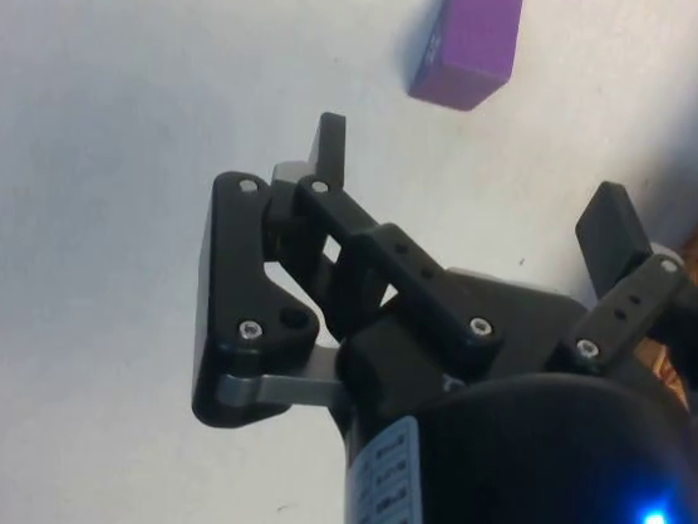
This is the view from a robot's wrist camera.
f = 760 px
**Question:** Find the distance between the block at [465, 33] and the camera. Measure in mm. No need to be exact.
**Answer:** 292 millimeters

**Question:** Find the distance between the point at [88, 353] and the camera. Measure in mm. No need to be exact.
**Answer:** 424 millimeters

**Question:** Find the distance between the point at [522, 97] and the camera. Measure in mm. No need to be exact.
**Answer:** 336 millimeters

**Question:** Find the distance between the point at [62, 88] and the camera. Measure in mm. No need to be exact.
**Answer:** 328 millimeters

